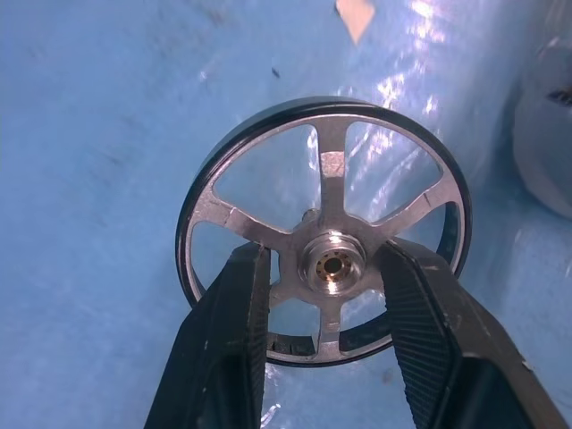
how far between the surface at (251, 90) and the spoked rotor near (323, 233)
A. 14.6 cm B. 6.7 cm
A. 14.6 cm
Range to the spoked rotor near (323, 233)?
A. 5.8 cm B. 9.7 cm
B. 9.7 cm
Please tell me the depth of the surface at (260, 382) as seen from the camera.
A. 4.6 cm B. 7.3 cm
B. 7.3 cm
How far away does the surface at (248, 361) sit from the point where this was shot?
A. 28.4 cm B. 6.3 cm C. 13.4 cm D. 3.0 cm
B. 6.3 cm
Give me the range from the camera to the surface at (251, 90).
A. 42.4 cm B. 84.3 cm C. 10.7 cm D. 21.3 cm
D. 21.3 cm
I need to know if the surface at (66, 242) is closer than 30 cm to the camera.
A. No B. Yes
B. Yes
